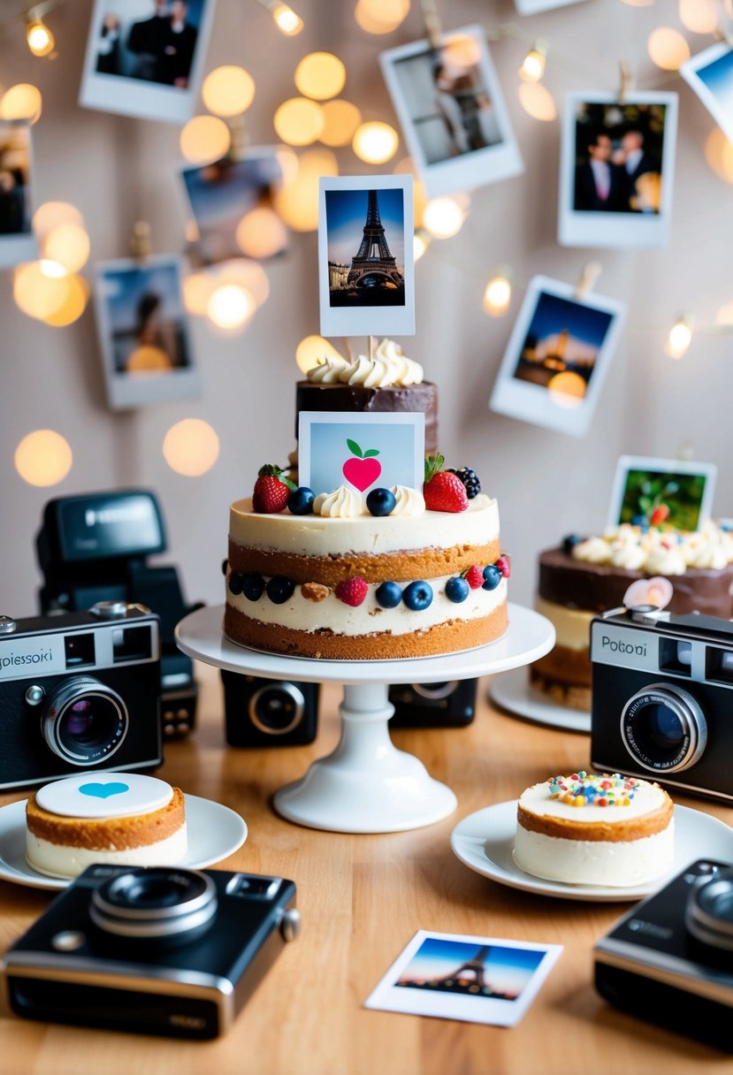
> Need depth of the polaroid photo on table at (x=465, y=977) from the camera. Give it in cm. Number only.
96.0
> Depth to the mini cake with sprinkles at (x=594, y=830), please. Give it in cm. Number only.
101.2
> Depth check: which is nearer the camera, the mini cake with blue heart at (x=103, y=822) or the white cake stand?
mini cake with blue heart
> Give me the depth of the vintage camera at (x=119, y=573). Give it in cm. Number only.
140.5
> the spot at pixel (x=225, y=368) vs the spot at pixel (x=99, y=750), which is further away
spot at pixel (x=225, y=368)
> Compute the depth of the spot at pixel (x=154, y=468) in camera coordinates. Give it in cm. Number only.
163.4
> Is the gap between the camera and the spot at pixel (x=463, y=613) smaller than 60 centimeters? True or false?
false
